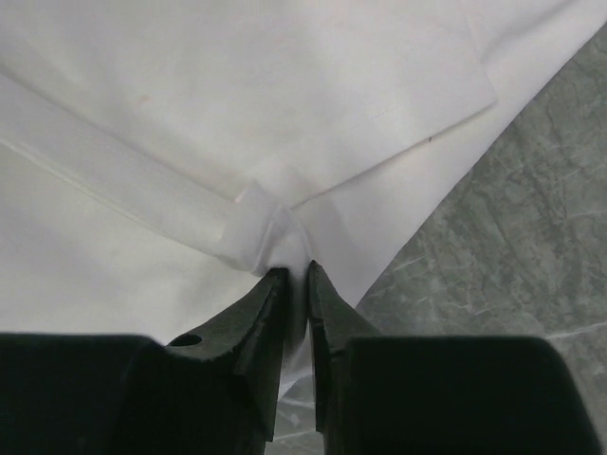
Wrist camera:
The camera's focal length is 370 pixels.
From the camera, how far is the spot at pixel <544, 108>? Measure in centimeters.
Looks like 18.1 cm.
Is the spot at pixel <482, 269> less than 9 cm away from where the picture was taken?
no
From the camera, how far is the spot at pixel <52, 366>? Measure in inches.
Somewhere near 1.3 in.
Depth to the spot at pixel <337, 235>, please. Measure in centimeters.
Approximately 19.1 cm.
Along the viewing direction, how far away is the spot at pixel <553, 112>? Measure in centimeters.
Somewhere near 18.2 cm.
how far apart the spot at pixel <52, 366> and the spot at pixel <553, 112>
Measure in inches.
My estimate is 8.6 in.
